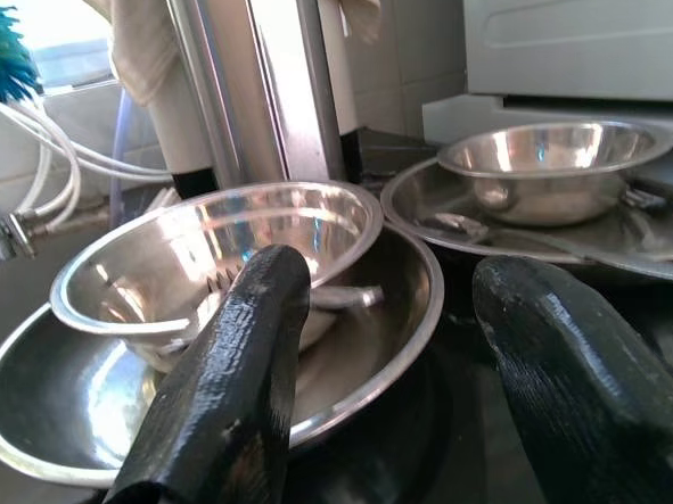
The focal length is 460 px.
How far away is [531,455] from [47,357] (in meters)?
0.198

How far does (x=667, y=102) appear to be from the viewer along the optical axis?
1.174ft

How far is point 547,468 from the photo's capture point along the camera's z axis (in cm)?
7.1

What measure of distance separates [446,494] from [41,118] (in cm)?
43.5

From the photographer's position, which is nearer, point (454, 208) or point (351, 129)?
point (454, 208)

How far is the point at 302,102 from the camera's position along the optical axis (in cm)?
34.8

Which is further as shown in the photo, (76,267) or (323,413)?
(76,267)

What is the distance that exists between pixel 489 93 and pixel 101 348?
46.0cm

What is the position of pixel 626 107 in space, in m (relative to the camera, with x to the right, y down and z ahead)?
(0.241, -0.120, 0.382)

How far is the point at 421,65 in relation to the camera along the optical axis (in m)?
0.660

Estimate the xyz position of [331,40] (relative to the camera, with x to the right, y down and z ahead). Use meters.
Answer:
(-0.005, -0.211, 0.450)

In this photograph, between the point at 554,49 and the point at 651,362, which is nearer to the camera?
the point at 651,362

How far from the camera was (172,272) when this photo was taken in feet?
0.746

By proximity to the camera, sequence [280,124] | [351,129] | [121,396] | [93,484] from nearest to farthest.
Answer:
[93,484] < [121,396] < [280,124] < [351,129]

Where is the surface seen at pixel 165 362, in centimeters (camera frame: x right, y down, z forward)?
(-6.4, 4.1, 17.1)

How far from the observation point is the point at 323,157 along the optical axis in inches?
14.68

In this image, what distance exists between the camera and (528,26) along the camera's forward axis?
0.433 m

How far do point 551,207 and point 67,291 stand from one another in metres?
0.244

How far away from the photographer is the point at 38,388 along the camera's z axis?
7.16 inches

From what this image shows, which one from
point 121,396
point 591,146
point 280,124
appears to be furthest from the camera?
point 280,124

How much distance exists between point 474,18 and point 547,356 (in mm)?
505

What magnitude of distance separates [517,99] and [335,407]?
1.519ft

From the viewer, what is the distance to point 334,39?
0.451 meters
